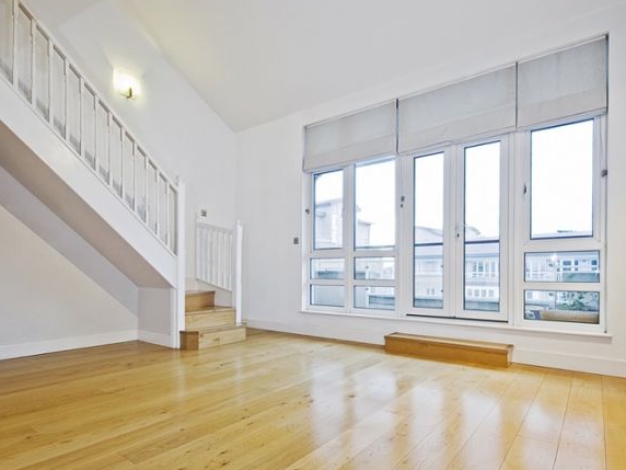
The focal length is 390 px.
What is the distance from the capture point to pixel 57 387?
2.92 m

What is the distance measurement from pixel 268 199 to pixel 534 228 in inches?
136

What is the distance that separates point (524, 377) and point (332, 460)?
2.09 m

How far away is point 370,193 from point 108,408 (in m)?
3.43

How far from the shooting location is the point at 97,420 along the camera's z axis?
2.29 meters

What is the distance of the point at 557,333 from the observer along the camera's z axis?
10.8ft

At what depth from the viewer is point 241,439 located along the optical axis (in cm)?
200

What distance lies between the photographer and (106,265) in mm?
4579

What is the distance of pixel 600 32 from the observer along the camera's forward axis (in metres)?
3.18

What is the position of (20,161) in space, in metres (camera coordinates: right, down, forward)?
(-2.60, -0.65, 3.60)

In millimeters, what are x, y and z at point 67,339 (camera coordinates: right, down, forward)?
(-2612, 1111, 4267)

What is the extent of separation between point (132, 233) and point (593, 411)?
13.2 ft

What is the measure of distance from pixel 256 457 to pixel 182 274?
2856 mm

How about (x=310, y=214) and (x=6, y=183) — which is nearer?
(x=6, y=183)

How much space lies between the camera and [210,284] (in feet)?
16.8

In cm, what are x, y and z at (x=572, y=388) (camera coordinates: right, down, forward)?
(191, 113, 277)

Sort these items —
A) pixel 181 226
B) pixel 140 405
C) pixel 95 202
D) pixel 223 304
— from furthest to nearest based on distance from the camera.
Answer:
pixel 223 304 > pixel 181 226 > pixel 95 202 > pixel 140 405

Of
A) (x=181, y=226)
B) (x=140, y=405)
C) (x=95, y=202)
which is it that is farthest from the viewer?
(x=181, y=226)

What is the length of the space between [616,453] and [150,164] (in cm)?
488

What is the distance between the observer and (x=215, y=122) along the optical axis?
5903 millimetres

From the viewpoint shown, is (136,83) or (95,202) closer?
(95,202)

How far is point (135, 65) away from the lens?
5120mm
